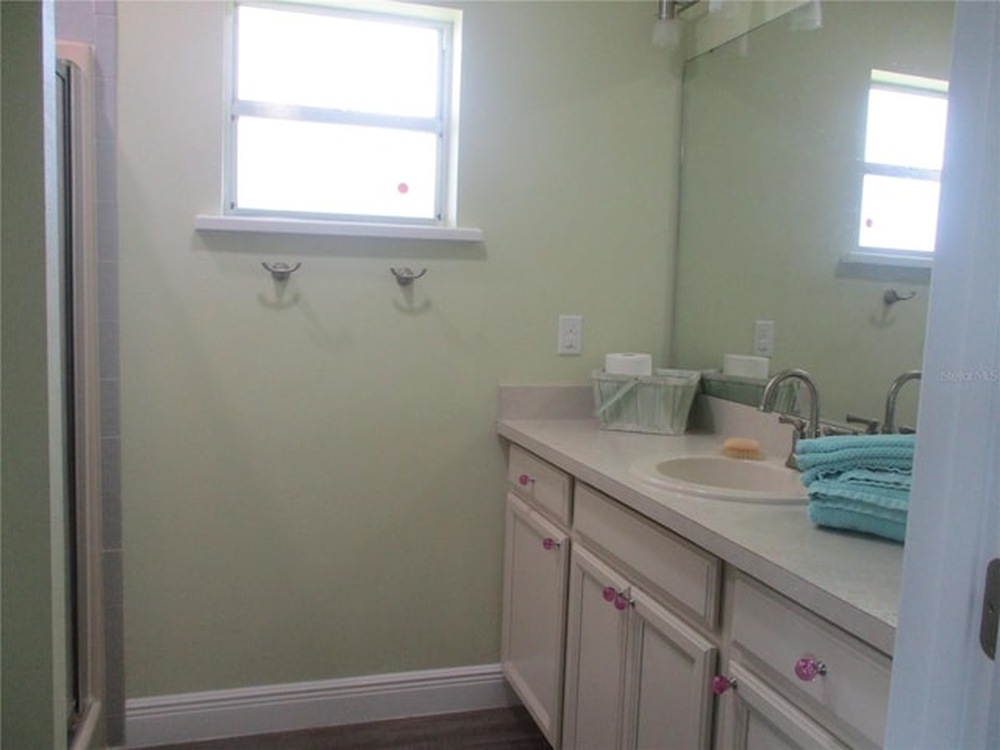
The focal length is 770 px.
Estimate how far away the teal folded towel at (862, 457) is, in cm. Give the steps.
Opposite edges: (795, 463), (914, 450)
Real size ~ 18.3 cm
Apparent size = sqrt((914 - 795)**2 + (463 - 450)**2) = 120 px
Depth = focal length * real size / apparent size = 770 * 18.3 / 120 = 117.4 cm
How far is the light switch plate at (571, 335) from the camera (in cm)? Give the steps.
Opposite edges: (570, 314), (569, 356)
Real size ~ 12.5 cm
Apparent size = sqrt((570 - 569)**2 + (356 - 314)**2) = 42 px
Depth = focal length * real size / apparent size = 770 * 12.5 / 42 = 229.2 cm
